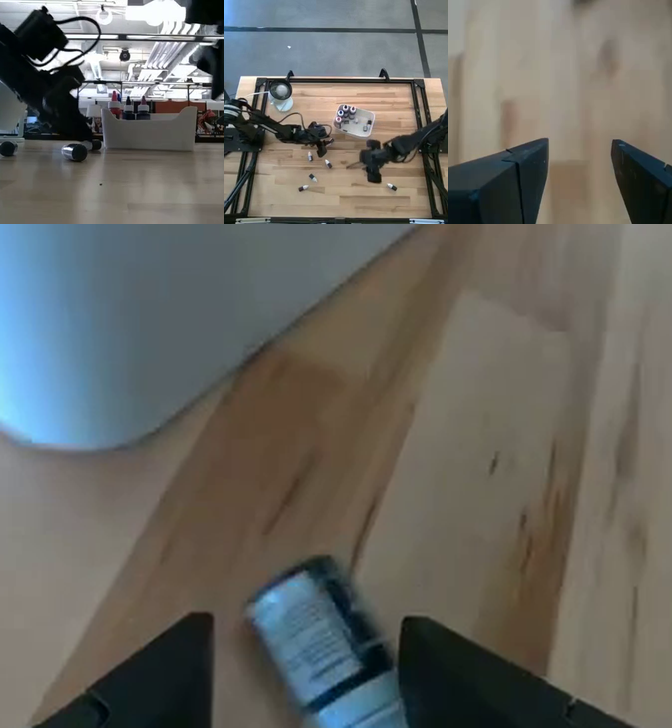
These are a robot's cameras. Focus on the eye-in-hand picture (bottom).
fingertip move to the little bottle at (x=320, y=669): right: 0 millimeters, then down: 4 millimeters, then forward: 2 millimeters
